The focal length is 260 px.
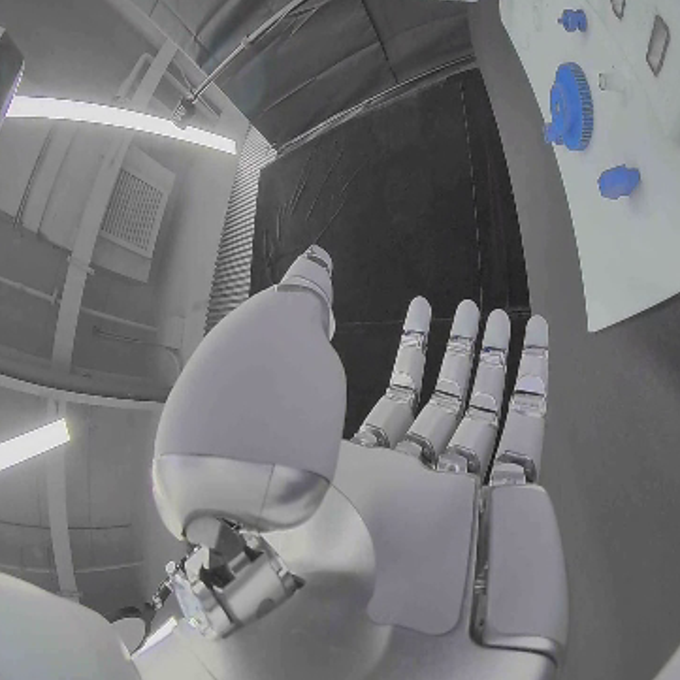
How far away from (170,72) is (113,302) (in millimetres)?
1986

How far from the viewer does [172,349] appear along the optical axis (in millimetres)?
2098

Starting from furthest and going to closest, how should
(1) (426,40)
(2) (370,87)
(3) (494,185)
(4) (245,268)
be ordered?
(4) (245,268) → (2) (370,87) → (1) (426,40) → (3) (494,185)

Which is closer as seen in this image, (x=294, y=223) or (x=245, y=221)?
(x=294, y=223)

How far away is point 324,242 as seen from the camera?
3.473 ft

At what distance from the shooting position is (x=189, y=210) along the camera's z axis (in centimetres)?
197.9

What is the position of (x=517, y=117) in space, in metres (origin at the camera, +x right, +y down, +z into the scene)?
(0.298, -0.285, 0.299)

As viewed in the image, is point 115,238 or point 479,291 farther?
point 115,238

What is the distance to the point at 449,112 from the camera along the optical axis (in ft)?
2.40

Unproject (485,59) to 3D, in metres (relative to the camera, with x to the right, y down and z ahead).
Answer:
(0.346, -0.511, 0.393)

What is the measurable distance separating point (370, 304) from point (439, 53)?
99.7 centimetres

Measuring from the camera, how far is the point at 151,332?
195.8 cm

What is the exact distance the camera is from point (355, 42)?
0.82 metres

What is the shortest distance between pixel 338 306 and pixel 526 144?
2.524 feet

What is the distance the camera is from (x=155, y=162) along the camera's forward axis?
1728 mm

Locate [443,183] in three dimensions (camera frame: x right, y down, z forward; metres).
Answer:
(0.350, -0.412, 0.750)

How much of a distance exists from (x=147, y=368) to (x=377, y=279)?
215.2cm

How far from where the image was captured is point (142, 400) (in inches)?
68.32

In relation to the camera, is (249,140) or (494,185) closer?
(494,185)

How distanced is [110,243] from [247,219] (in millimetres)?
1296

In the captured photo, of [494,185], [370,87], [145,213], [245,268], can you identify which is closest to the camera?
[494,185]

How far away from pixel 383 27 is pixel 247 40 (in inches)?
25.26

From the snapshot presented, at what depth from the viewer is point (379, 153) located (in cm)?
91.9
